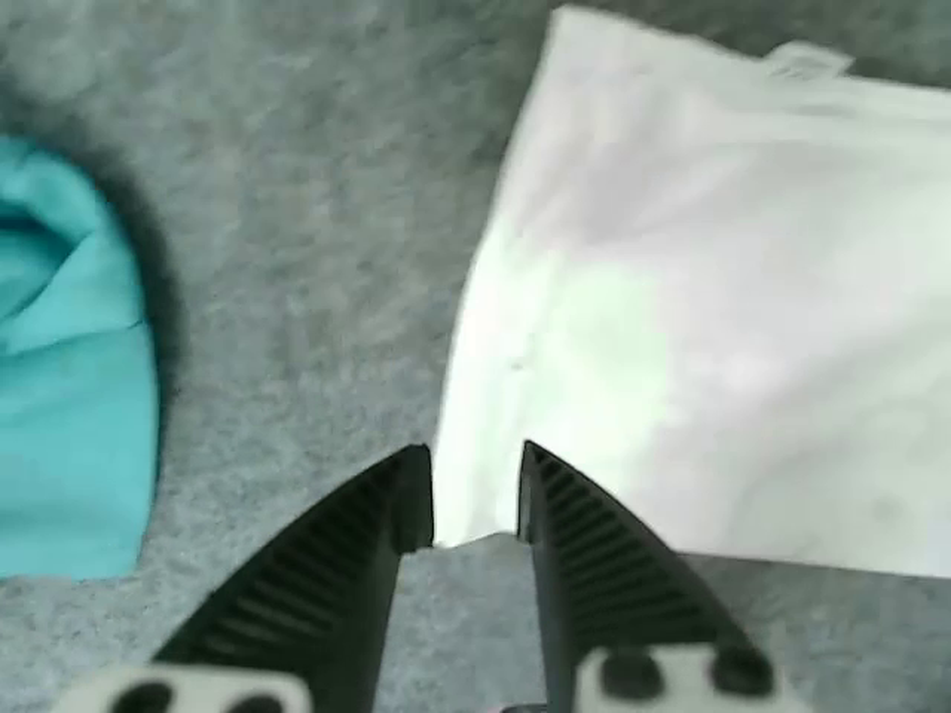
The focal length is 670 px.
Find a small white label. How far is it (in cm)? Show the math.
Location: (794, 60)
Endpoints: (764, 61), (852, 61)
Apparent size = 852 - 764 = 88 px
Physical size: about 2.1 cm
Depth = focal length * physical size / apparent size = 670 * 2.1 / 88 = 16.0 cm
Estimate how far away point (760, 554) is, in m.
0.226
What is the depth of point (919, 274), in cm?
18.3
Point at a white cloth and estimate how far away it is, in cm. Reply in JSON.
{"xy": [705, 311], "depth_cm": 18.5}
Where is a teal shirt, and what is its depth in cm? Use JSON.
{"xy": [78, 363], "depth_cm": 16.3}
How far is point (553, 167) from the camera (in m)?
0.166
